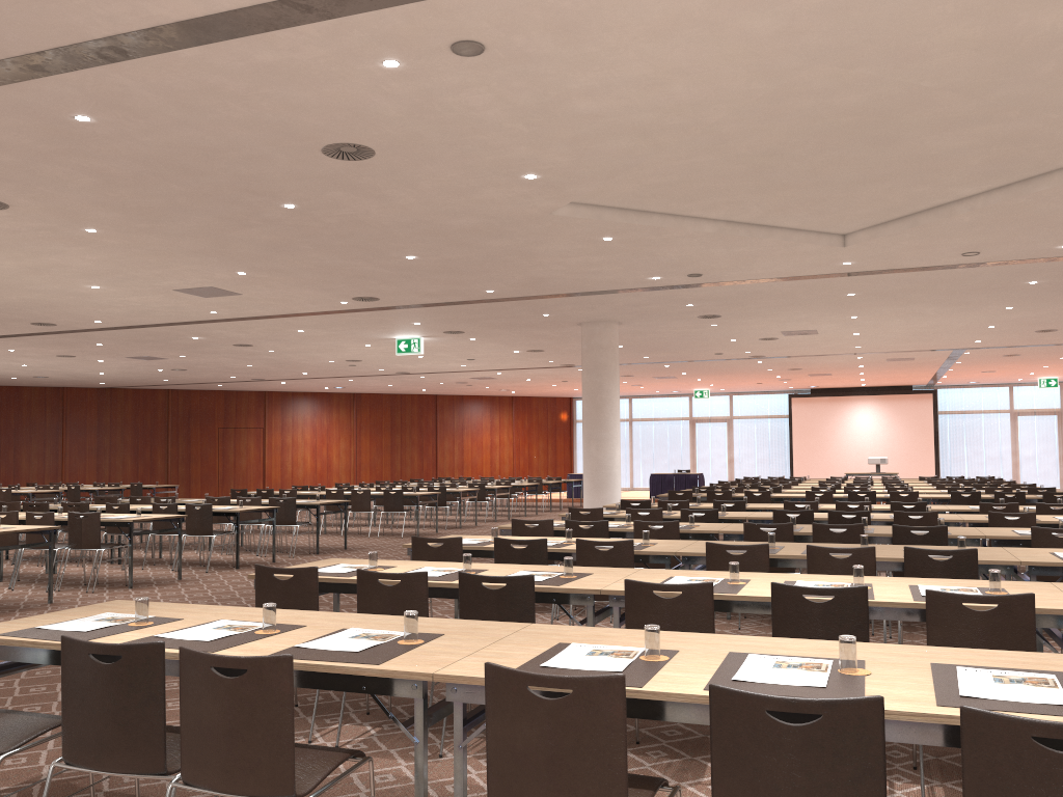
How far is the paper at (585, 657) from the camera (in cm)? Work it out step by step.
Edge pixels: (540, 664), (644, 649)
True span ≈ 37.0 cm
Span in the image = √((644 − 540)² + (664 − 649)²) = 105 px
Focal length ≈ 920 px
Depth = focal length × true span / span in the image = 920 × 37.0 / 105 = 324.2 cm
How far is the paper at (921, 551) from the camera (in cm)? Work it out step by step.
Edge pixels: (903, 552), (945, 549)
True span ≈ 29.9 cm
Span in the image = √((945 − 903)² + (552 − 549)²) = 42 px
Depth = focal length × true span / span in the image = 920 × 29.9 / 42 = 655.0 cm
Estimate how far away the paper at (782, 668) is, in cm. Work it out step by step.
Edge pixels: (739, 666), (829, 674)
True span ≈ 29.6 cm
Span in the image = √((829 − 739)² + (674 − 666)²) = 90 px
Depth = focal length × true span / span in the image = 920 × 29.6 / 90 = 302.6 cm
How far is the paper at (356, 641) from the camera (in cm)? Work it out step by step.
Edge pixels: (296, 645), (404, 633)
True span ≈ 42.6 cm
Span in the image = √((404 − 296)² + (645 − 633)²) = 109 px
Depth = focal length × true span / span in the image = 920 × 42.6 / 109 = 359.6 cm
